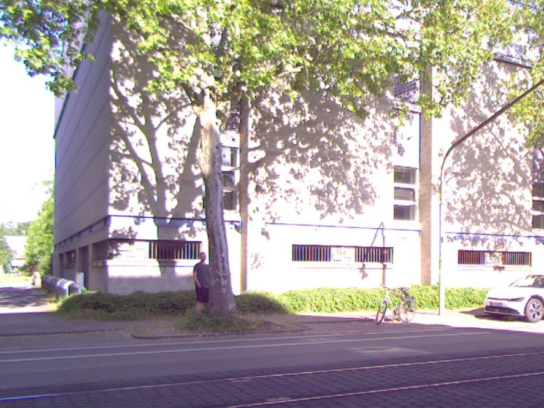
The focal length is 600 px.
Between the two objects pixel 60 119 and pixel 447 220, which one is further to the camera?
pixel 60 119

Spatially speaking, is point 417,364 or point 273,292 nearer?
point 417,364

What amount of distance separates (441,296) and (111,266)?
456 inches

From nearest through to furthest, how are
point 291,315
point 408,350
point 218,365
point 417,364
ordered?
point 417,364, point 218,365, point 408,350, point 291,315

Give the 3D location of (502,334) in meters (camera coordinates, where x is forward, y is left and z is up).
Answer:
(12.57, -5.07, -2.74)

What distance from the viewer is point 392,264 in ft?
76.1

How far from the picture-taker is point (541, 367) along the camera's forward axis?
24.7ft

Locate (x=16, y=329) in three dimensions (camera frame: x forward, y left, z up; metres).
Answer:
(14.58, 5.72, -2.76)

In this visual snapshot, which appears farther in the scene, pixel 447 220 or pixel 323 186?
pixel 447 220

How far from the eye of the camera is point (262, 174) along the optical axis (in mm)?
21135

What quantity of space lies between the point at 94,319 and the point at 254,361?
8.32m

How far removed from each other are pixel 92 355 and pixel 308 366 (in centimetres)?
433

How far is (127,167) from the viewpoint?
19821 mm

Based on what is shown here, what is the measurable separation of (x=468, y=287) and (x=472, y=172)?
519cm

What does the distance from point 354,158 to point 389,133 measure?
6.19 feet

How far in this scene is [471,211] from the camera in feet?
81.4

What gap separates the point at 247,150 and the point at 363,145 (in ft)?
16.3

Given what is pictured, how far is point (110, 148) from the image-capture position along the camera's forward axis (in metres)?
19.6

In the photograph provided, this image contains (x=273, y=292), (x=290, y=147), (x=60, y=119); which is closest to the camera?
(x=273, y=292)

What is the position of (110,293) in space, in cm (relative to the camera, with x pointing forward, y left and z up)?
(1819, 459, -251)

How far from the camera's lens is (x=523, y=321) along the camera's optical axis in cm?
1608

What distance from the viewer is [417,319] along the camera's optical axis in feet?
55.4

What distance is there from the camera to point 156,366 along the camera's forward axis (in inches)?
354
